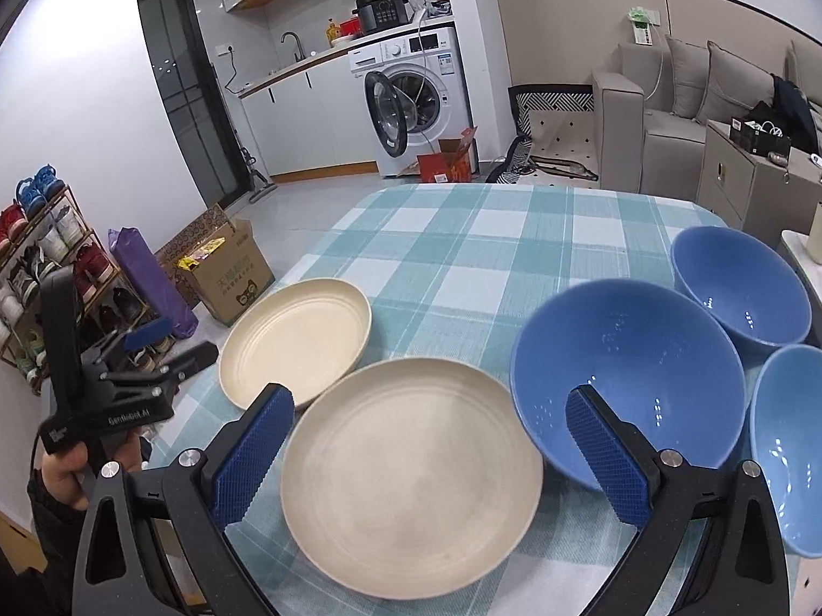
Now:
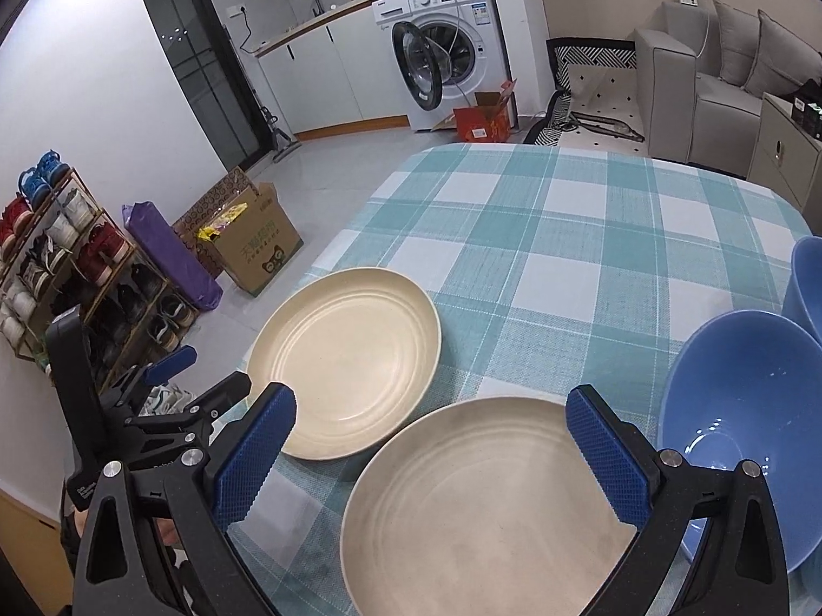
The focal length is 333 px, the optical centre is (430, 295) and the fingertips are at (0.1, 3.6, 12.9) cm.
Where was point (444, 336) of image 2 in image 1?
[376, 327]
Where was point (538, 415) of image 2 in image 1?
[440, 373]
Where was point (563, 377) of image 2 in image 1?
[467, 352]
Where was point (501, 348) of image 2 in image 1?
[420, 333]
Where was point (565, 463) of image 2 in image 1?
[463, 411]
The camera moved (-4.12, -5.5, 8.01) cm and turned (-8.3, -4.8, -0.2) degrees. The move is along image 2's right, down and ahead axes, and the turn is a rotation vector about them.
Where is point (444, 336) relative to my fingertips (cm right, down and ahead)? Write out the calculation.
Match in image 1: (376, 327)
Lens distortion: small
Corrected for the turn = (376, 327) rotated by (8.3, 4.8, 0.2) degrees = (404, 278)
Parallax in y = 278 − 336 = -58 px
Pixels from centre = 278 − 295 = -17 px
Depth = (focal length × move down − pixels from centre × move ahead) ÷ parallax = (333 × (-5.5) − (-17) × 8.01) ÷ (-58) = (-1831.5 − (-136.17)) ÷ (-58) = -1695.33 ÷ (-58) = 29.2 cm
Right of the camera = (x − centre x) × depth ÷ focal length = (444 − 430) × 29.2 ÷ 333 = 1.2 cm
Down from the camera = (y − centre y) × depth ÷ focal length = (336 − 295) × 29.2 ÷ 333 = 3.6 cm
Offset = (right, down, depth) − fingertips = (1.2, 3.6, 29.2) − (0.1, 3.6, 12.9) = (1.1, 0.0, 16.3) cm
Is that point where the fingertips would close? no
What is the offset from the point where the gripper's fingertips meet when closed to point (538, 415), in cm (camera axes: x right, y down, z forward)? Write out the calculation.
Match in image 1: (440, 373)
Lens distortion: too large to triangulate
Depth by eye ≈ 20.6 cm
Right of the camera ≈ 7.3 cm
Down from the camera ≈ 8.1 cm
Offset = (right, down, depth) − fingertips = (7.3, 8.1, 20.6) − (0.1, 3.6, 12.9) = (7.2, 4.5, 7.7) cm
Is that point where the fingertips would close? no
